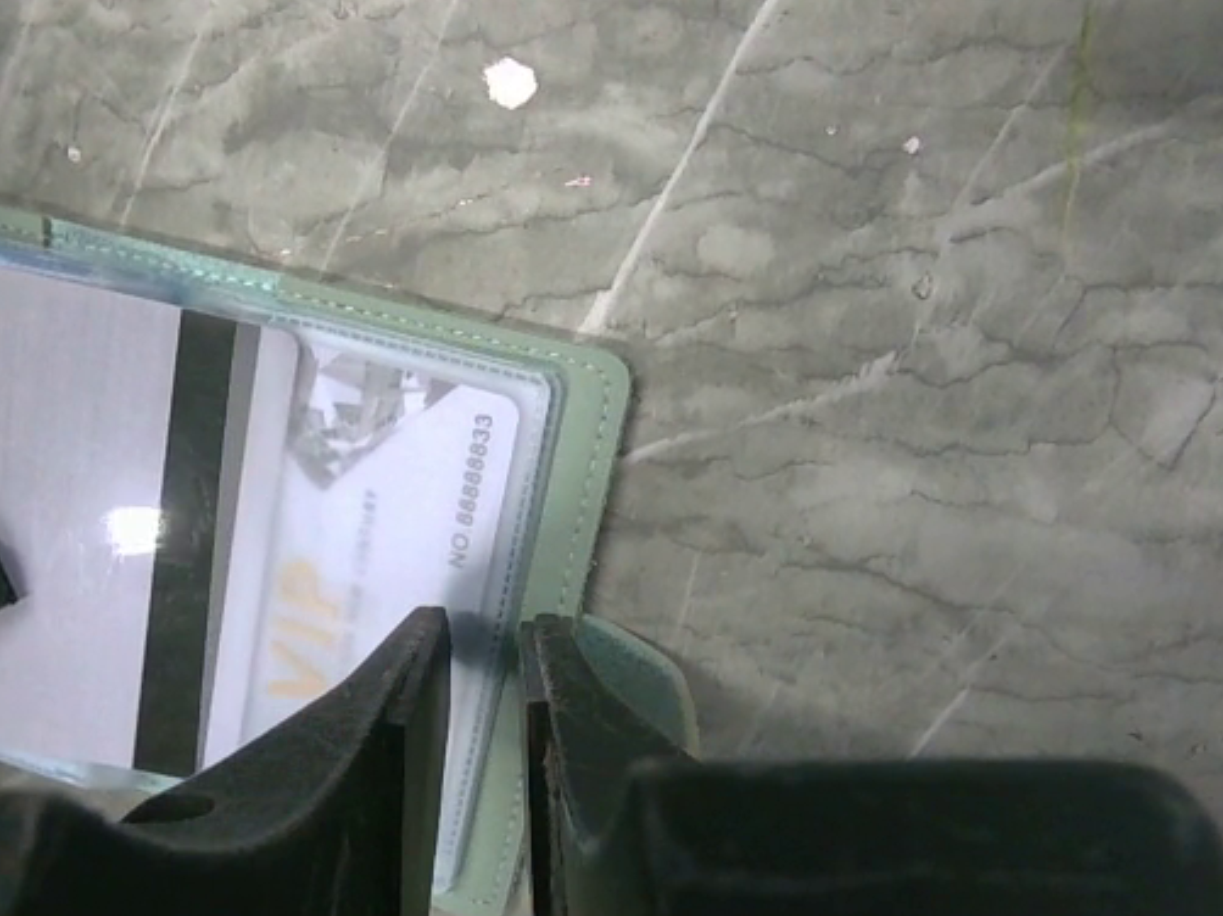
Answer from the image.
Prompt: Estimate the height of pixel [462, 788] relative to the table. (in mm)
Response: 0

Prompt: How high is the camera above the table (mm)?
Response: 141

